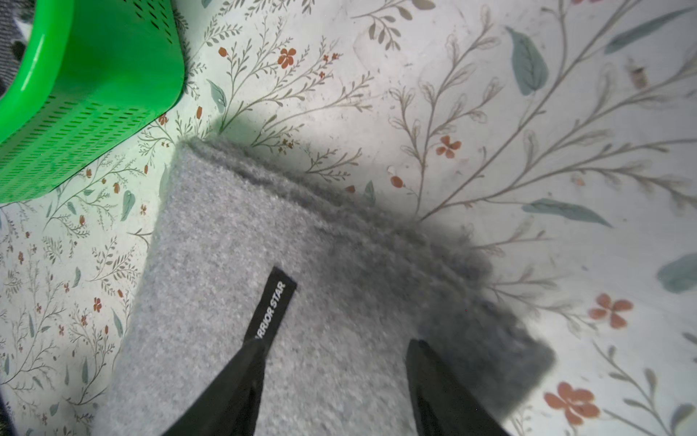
which is deeper the green basket seen at column 94, row 94 or point column 167, row 77
[A] point column 167, row 77
[B] the green basket seen at column 94, row 94
-> [A]
which is deeper point column 383, row 129 or point column 283, row 368
[A] point column 283, row 368
[B] point column 383, row 129
-> [B]
which is deeper point column 550, row 121 or point column 272, row 47
[A] point column 272, row 47
[B] point column 550, row 121
-> [A]
which is deeper point column 293, row 163 or point column 416, row 120
[A] point column 293, row 163
[B] point column 416, row 120
-> [A]
Depth estimate for the grey scarf seen at column 226, row 245, please.
[A] 14.8 centimetres
[B] 7.3 centimetres
[C] 3.6 centimetres
[D] 30.0 centimetres
-> [A]
